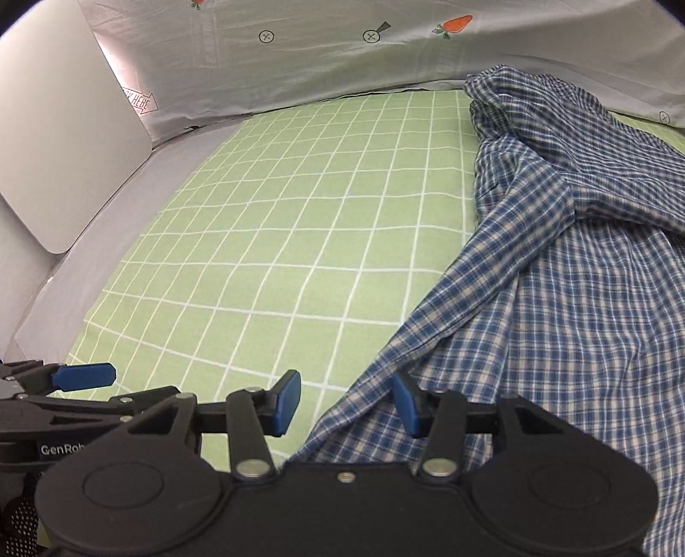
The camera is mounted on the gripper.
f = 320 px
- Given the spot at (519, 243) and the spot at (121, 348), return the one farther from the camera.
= spot at (121, 348)
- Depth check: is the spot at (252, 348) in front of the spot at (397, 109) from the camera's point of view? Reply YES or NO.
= YES
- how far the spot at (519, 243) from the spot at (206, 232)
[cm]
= 29.8
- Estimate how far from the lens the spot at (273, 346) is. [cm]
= 20.7
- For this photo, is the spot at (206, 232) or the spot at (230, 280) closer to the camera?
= spot at (230, 280)
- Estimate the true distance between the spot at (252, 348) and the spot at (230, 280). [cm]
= 7.6
